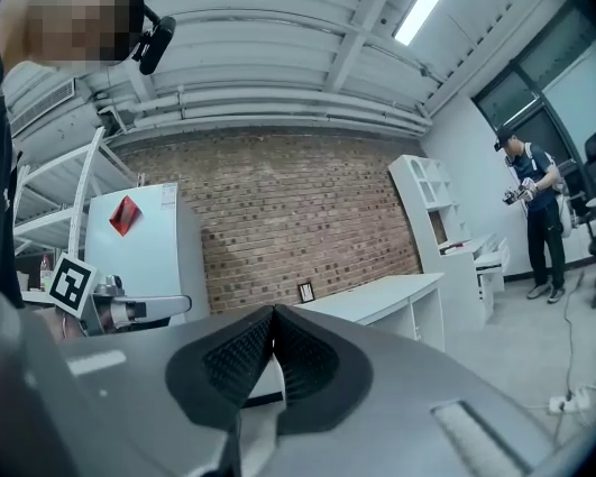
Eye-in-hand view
> For this image, is the camera closer to the spot at pixel x=328, y=227 or not, when compared with the spot at pixel x=210, y=192?
no
> The spot at pixel x=369, y=175 is it farther from camera than the spot at pixel x=177, y=116?
yes
> In this picture, how far from the camera is the spot at pixel x=366, y=192 in meters? Number only.
1.78
> What's the camera depth reading for the spot at pixel x=306, y=85 in meters? Number only.
1.56
> What depth does the camera see the spot at pixel x=383, y=229 at in meters? Number only.
1.74
